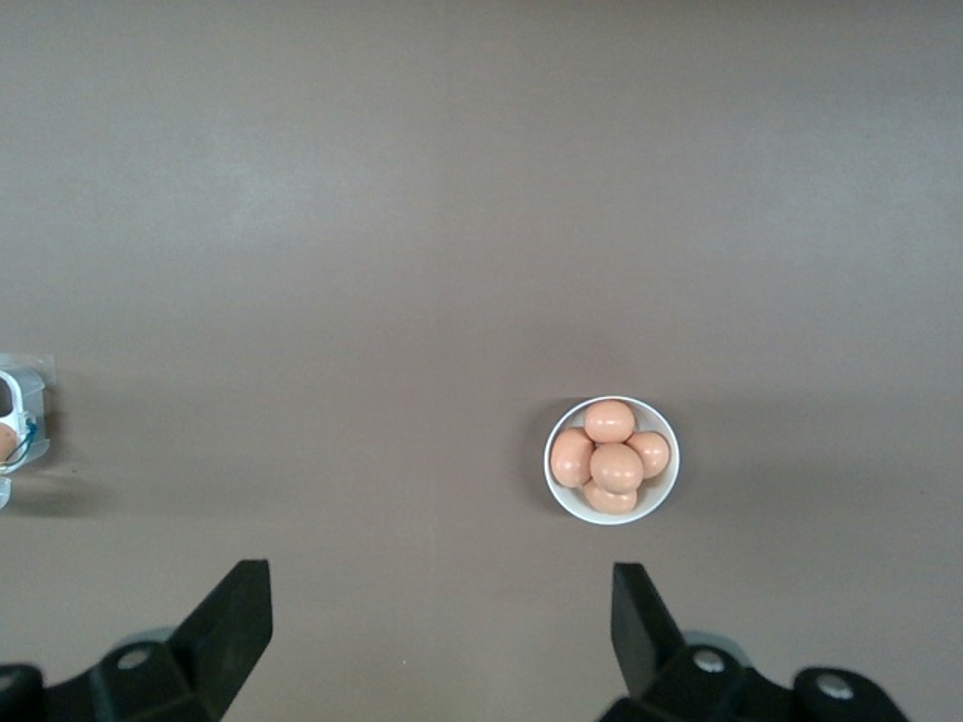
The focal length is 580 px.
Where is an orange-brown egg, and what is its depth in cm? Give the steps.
Pixel: (650, 444)
Edges: (641, 432), (661, 471)
Apparent size = sqrt((661 - 641)^2 + (471 - 432)^2) = 44 px
Real size ≈ 3.7 cm
Depth = focal length * real size / apparent size = 580 * 3.7 / 44 = 48.8 cm
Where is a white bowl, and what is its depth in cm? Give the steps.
Pixel: (656, 488)
Edges: (543, 460), (679, 460)
Apparent size = 679 - 543 = 136 px
Real size ≈ 12.0 cm
Depth = focal length * real size / apparent size = 580 * 12.0 / 136 = 51.2 cm
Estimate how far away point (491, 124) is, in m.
0.513
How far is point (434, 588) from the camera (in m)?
0.588
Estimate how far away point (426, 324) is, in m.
0.545
